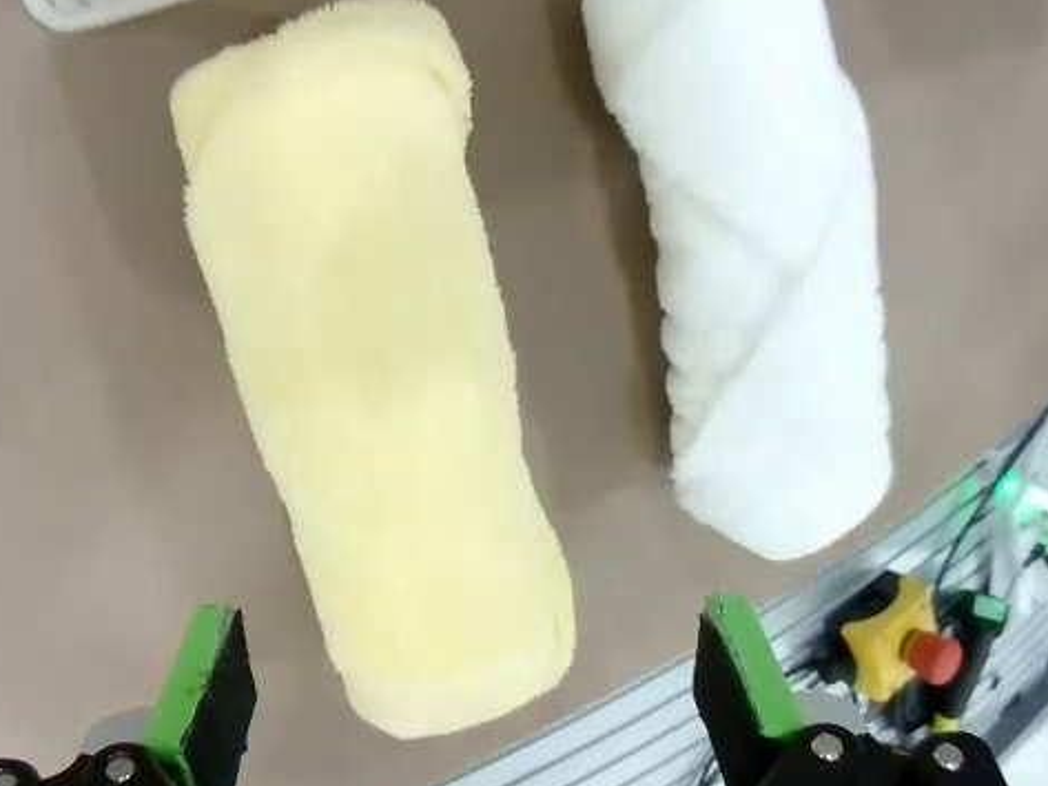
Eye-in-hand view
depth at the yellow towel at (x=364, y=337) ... 19.5 cm
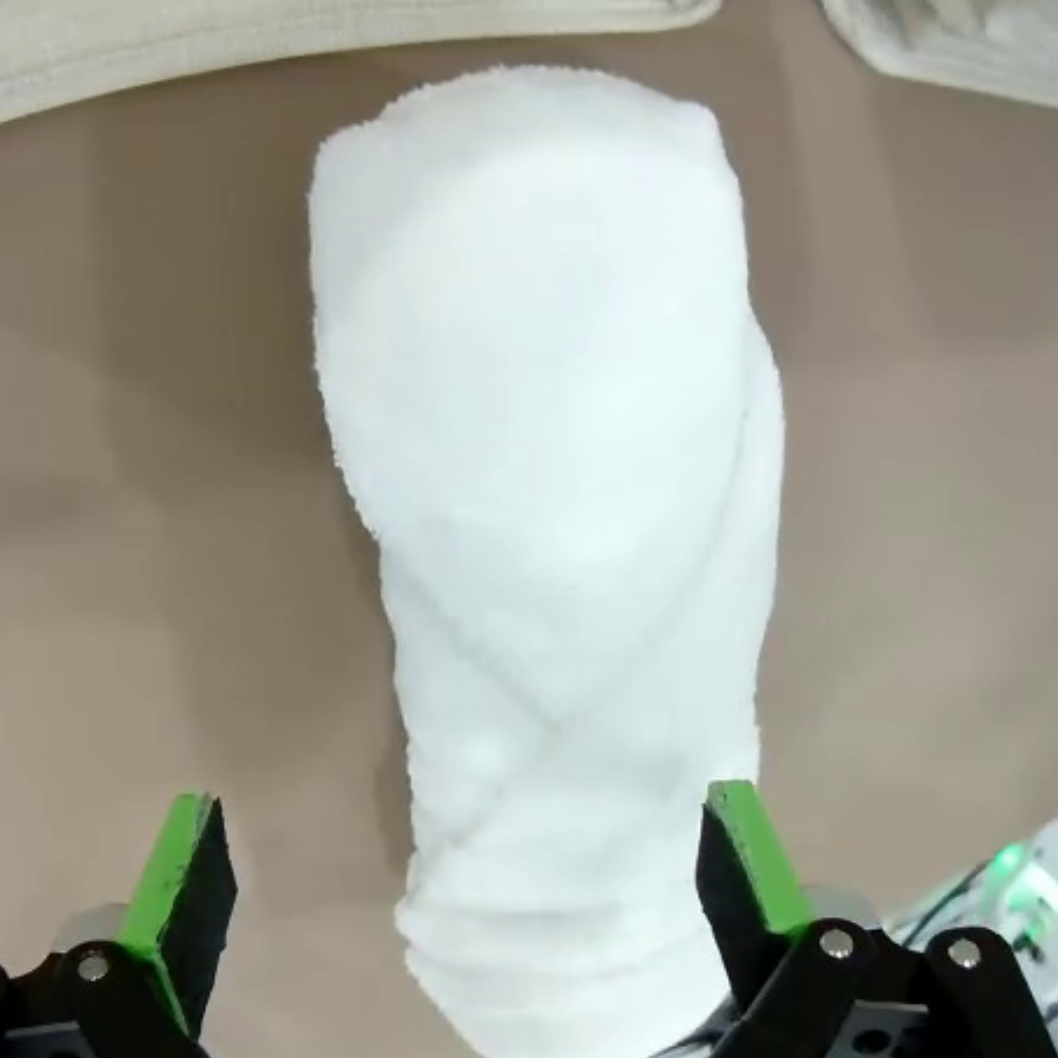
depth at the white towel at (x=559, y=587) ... 13.7 cm
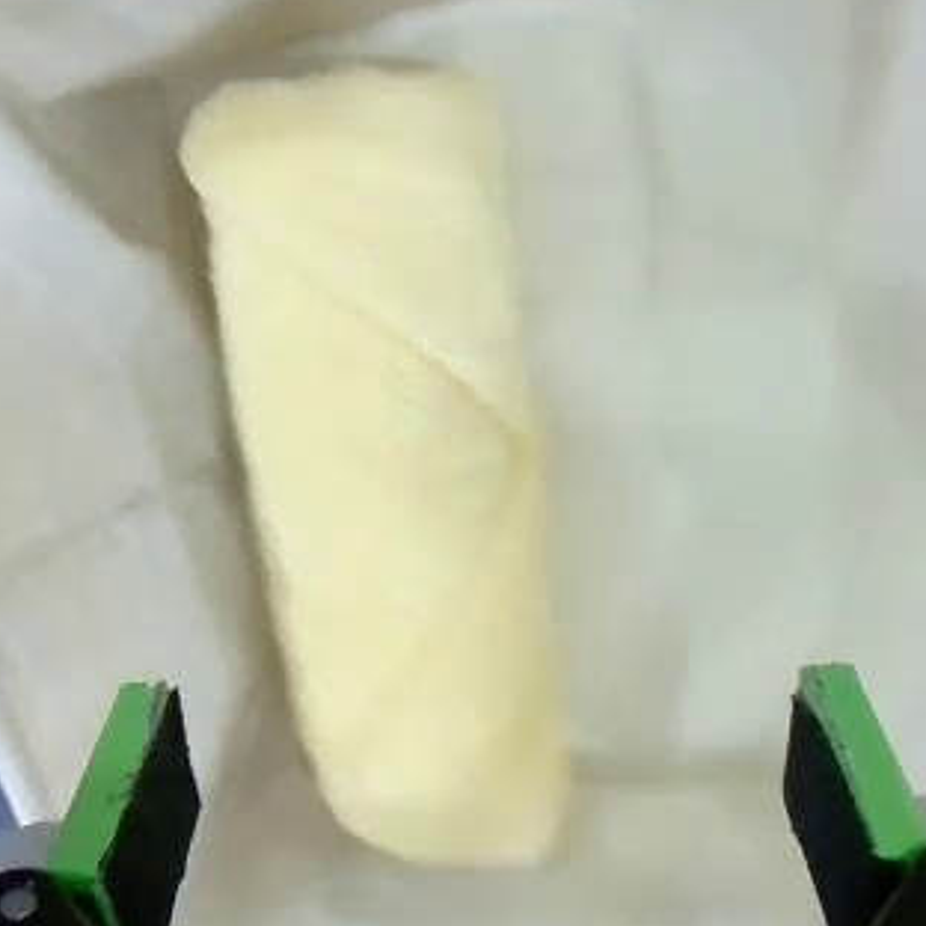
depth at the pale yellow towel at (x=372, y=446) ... 25.2 cm
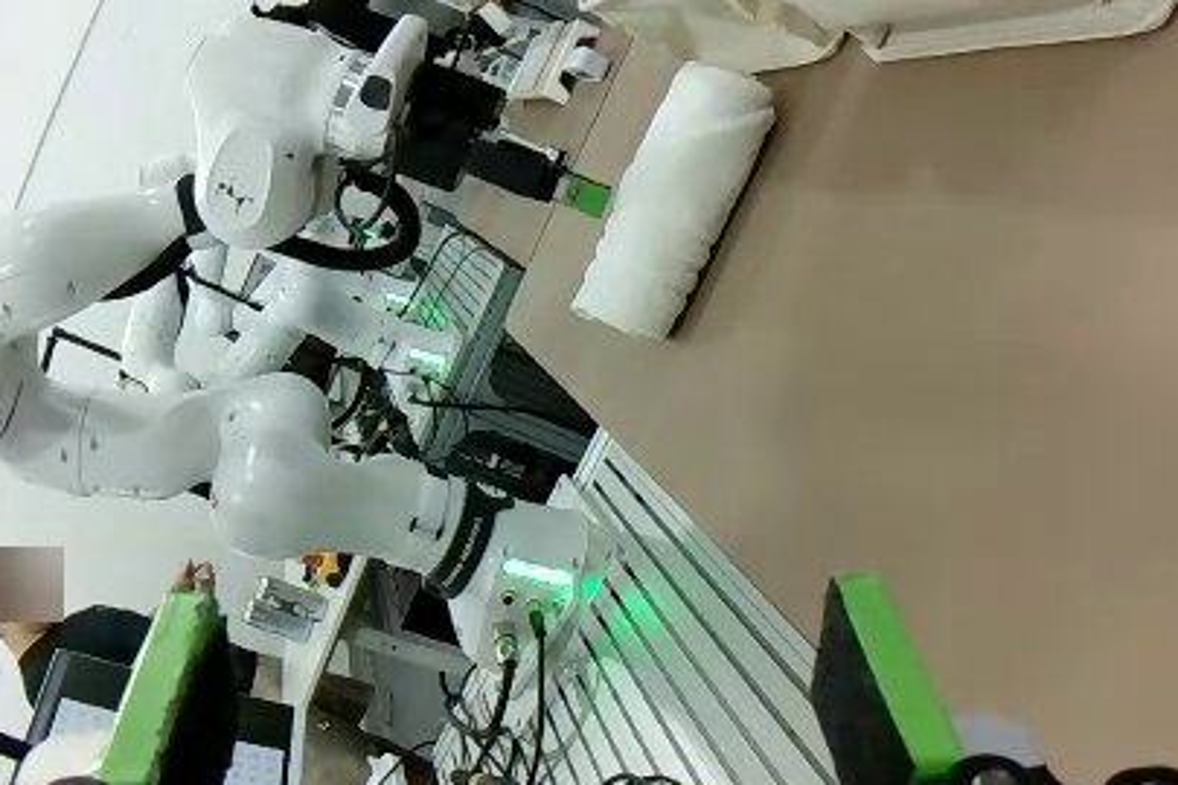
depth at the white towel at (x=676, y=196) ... 73.8 cm
